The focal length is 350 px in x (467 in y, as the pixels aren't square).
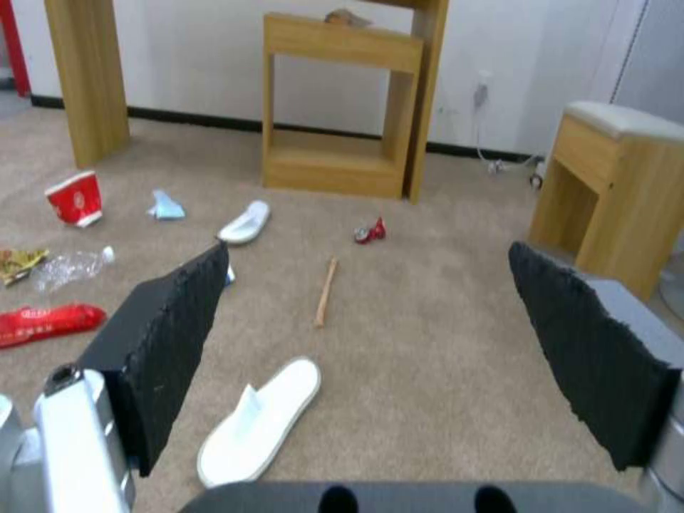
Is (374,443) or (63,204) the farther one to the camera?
(63,204)

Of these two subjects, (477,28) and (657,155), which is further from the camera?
(477,28)

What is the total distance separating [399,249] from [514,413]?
1.754ft

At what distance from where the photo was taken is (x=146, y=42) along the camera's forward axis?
1702 millimetres

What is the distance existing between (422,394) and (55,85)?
2111 mm

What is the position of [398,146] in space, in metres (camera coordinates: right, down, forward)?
(0.232, -0.335, 1.406)

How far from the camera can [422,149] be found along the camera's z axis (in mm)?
1357

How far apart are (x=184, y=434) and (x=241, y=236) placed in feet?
1.699

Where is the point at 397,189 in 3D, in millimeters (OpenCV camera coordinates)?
(230, -202, 1415)

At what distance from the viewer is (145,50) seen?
5.624 feet

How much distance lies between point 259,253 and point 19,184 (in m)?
0.874

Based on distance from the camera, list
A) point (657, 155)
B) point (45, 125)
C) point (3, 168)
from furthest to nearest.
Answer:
point (45, 125)
point (3, 168)
point (657, 155)

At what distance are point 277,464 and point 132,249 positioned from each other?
680 millimetres

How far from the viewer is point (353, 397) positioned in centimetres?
68.6

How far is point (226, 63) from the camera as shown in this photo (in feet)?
5.792

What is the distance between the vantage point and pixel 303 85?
72.28 inches

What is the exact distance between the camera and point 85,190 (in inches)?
39.86

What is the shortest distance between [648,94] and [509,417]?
126.8cm

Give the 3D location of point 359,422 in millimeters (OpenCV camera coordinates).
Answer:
(33, 238, 645)

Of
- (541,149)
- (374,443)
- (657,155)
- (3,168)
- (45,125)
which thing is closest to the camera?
(374,443)

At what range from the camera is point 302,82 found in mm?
1830

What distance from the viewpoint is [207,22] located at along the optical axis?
1696mm
